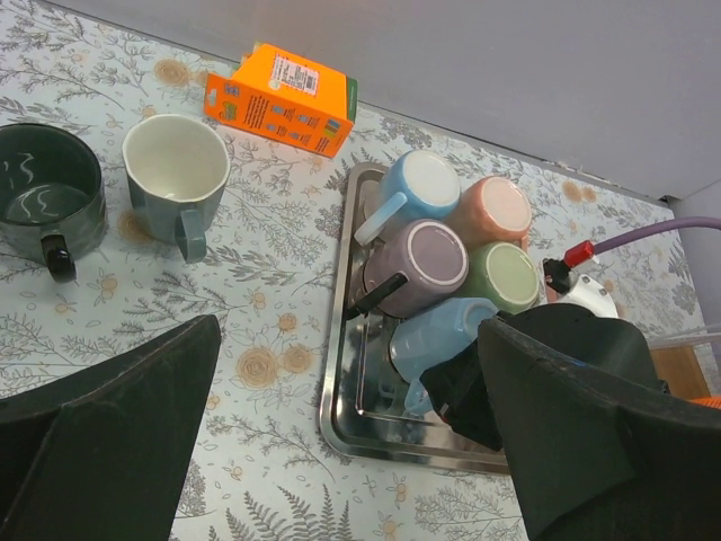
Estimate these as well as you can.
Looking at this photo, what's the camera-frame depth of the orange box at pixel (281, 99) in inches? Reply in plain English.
It's 18.5 in away.

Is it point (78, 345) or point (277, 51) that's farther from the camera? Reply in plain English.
Point (277, 51), by depth.

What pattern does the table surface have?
It has a pattern of grey leafy sprigs and ferns with tan flowers on a pale background.

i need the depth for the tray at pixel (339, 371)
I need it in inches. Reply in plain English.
Looks like 18.0 in.

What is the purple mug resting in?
The purple mug is resting in a shiny metal tray along with other mugs.

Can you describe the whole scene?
A gripper with dark fingers is over a table with a floral surface, where several pastel mugs are gathered in a metal tray. Two more mugs, one dark green and one grey-blue with a cream inside, stand upright on the left. An orange box sits near the wall at the back.

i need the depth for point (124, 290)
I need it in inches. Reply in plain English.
About 16.1 in from the camera.

